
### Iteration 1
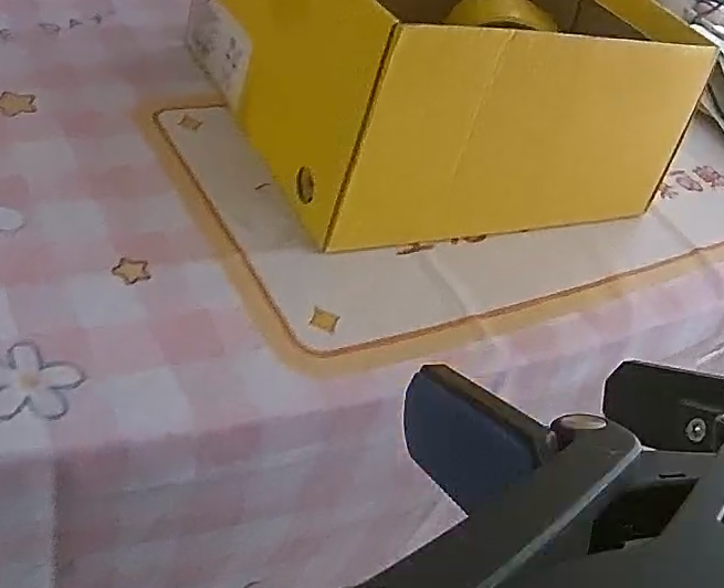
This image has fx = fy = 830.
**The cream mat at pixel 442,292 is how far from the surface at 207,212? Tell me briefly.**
Looks like 0.117 m.

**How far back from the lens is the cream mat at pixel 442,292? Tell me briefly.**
About 0.391 m from the camera.

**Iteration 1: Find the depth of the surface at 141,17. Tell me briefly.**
I'd estimate 0.522 m.

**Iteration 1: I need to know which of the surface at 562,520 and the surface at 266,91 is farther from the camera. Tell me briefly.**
The surface at 266,91 lies farther out.


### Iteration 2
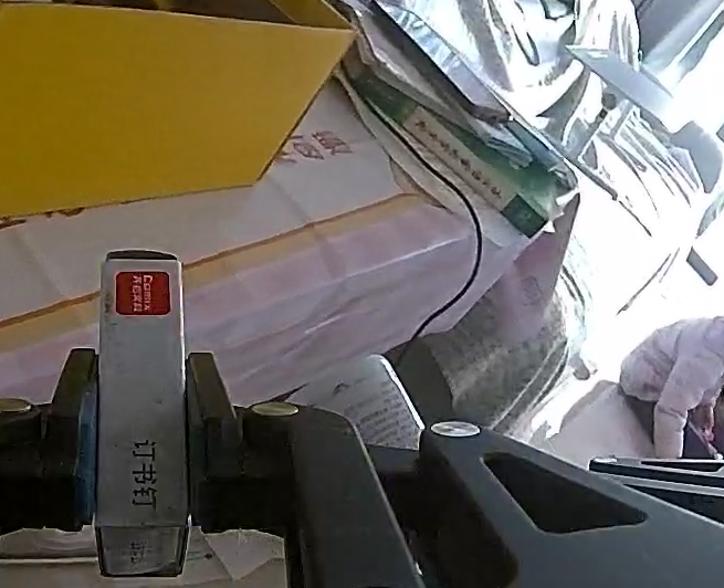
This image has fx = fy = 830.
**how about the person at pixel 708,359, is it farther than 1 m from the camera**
yep

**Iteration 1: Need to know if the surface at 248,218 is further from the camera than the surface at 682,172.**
nope

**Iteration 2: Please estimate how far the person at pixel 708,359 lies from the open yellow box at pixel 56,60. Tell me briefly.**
Around 2.318 m.

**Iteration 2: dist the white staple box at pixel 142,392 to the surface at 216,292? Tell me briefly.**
Roughly 0.295 m.

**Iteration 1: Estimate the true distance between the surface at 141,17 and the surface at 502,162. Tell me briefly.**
It comes to 0.279 m.

